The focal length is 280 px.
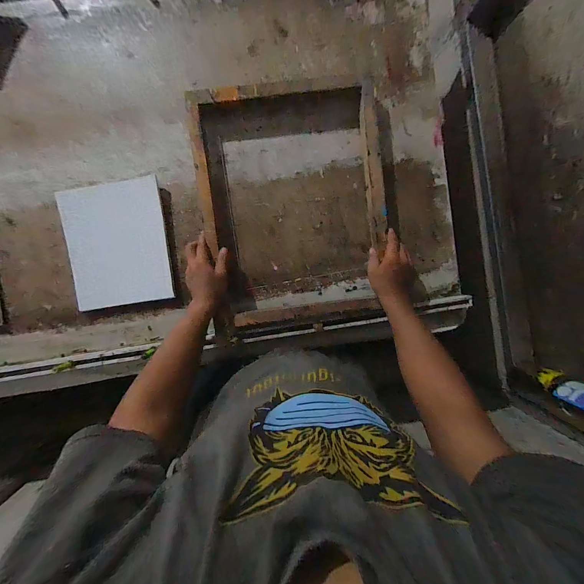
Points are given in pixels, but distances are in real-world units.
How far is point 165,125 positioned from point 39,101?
27.3cm

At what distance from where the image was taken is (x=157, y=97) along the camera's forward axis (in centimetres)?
61.6

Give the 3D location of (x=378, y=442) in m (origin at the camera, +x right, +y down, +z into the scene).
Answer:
(0.093, 0.162, 0.302)

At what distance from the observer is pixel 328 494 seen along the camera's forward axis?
224 millimetres

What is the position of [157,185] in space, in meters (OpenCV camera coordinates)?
(-0.297, -0.235, 0.622)

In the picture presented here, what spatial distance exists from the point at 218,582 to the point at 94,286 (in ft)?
2.110

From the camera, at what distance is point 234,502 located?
237 millimetres

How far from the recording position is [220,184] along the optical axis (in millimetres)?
636

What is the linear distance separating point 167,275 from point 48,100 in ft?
1.489

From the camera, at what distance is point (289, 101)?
1.972 ft

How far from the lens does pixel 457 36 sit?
2.689 ft

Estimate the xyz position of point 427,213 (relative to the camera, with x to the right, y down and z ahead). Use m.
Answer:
(0.312, -0.180, 0.649)

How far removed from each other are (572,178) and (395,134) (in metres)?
0.455

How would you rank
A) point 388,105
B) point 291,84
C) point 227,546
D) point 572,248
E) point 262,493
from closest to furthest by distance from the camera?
point 227,546 < point 262,493 < point 291,84 < point 388,105 < point 572,248

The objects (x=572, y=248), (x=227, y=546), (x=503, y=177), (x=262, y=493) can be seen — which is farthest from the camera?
(x=503, y=177)

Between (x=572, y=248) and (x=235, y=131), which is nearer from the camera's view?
(x=235, y=131)

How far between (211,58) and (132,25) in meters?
0.177

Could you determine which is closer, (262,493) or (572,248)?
(262,493)

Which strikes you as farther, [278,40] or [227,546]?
[278,40]

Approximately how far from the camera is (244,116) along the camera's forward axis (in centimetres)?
61.1

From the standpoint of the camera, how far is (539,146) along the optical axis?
29.16 inches

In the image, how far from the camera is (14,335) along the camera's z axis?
0.637m

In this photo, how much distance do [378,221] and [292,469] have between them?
1.643 ft
